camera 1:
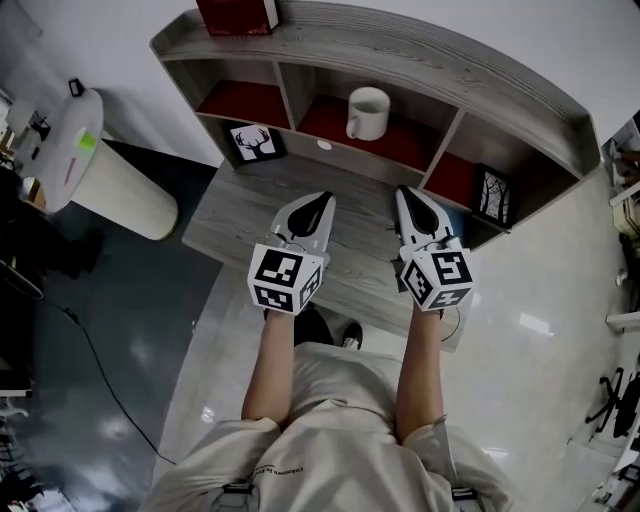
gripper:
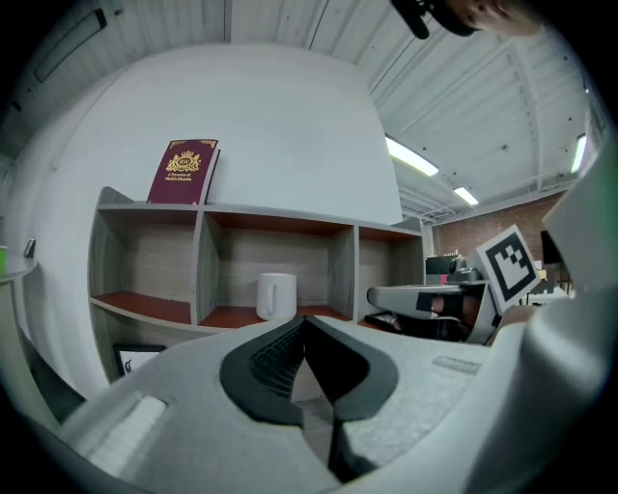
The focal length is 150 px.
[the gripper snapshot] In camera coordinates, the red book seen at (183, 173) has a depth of 27.3 centimetres.
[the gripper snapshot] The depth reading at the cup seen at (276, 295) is 26.6 centimetres.
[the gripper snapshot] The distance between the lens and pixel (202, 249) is 23.0 centimetres.
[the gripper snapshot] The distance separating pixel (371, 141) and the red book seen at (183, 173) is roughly 71.8 centimetres.
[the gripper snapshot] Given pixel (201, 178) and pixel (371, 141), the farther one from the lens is pixel (371, 141).
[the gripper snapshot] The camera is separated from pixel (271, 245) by 38.1 centimetres.
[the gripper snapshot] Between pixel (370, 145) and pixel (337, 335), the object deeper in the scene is pixel (370, 145).
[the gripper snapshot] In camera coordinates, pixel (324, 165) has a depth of 45.5 centimetres.
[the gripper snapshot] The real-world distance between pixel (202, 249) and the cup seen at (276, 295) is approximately 16.2 centimetres.
